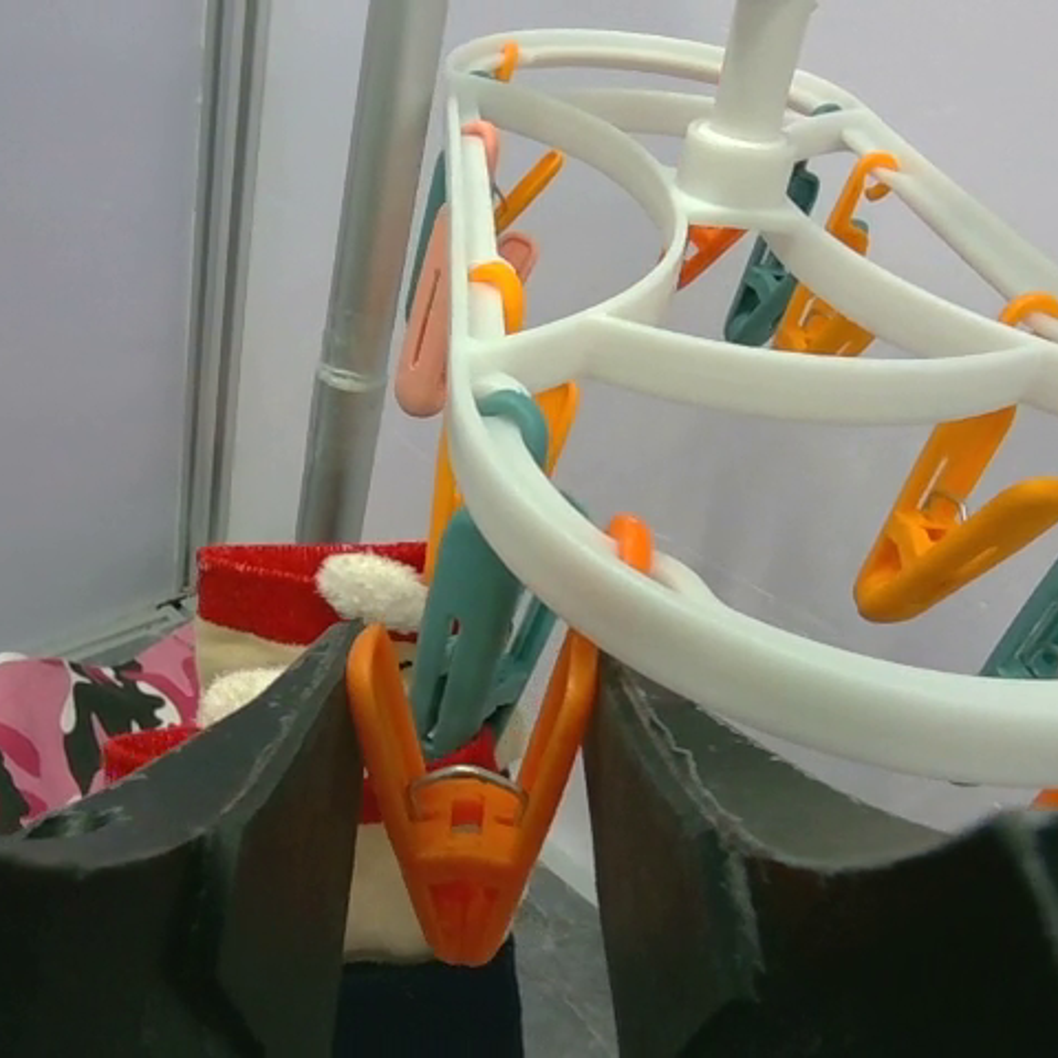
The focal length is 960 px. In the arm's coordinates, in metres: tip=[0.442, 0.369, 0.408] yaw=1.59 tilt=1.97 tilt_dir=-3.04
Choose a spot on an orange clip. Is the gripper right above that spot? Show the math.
Orange clip: pixel (461, 847)
Spot straight below the gripper: (472, 639)
Error right in the picture: about 0.003 m
Error up in the picture: about -0.025 m
Picture right, in the arm's axes = (cos(yaw), sin(yaw)) = (cos(1.59), sin(1.59)) = (-0.019, 1.000)
Picture up, in the arm's axes = (-sin(yaw), cos(yaw)) = (-1.000, -0.019)
Move = error right * picture right + error up * picture up = 0.003 * (-0.019, 1.000) + (-0.025) * (-1.000, -0.019) = (0.025, 0.003) m
Target = tip + move = (0.442, 0.369) + (0.025, 0.003) = (0.467, 0.372) m
Distance to move = sqrt(0.025^2 + 0.003^2) = 0.025 m
Lined up (within 0.02 m)? 0.025 >= 0.02, so no
